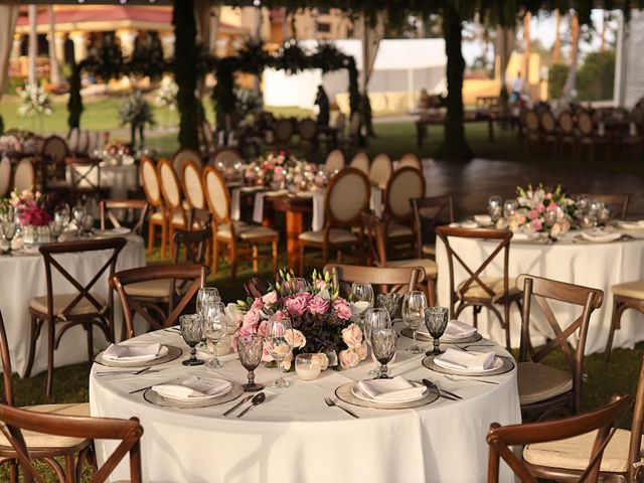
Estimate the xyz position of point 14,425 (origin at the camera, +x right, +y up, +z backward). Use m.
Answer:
(-0.80, -0.48, -2.72)

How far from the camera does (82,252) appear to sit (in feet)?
19.0

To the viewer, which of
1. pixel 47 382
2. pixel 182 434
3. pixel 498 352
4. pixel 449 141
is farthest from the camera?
pixel 449 141

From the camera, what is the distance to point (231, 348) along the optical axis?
12.1 feet

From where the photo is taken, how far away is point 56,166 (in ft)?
45.9

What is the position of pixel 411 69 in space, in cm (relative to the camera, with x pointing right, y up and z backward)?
(318, 613, -3747)

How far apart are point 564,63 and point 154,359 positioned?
42.0 m

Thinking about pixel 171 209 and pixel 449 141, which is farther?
pixel 449 141

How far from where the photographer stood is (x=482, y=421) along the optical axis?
3.13 meters

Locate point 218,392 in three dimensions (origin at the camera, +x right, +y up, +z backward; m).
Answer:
(-0.31, -0.45, -3.11)

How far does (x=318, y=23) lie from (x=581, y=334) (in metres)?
45.5

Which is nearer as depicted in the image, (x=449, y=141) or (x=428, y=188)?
(x=428, y=188)

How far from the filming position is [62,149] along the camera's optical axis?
1407 cm

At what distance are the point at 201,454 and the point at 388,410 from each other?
548mm

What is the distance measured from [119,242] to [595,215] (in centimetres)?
296

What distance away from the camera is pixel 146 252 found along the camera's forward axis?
10.2m

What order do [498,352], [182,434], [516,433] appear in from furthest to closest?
[498,352], [182,434], [516,433]

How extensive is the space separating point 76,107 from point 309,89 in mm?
18327

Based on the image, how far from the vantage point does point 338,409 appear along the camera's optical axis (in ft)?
9.90

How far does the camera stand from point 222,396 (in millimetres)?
3115

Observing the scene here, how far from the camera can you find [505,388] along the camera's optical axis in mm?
3248

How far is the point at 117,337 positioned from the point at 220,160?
197 inches
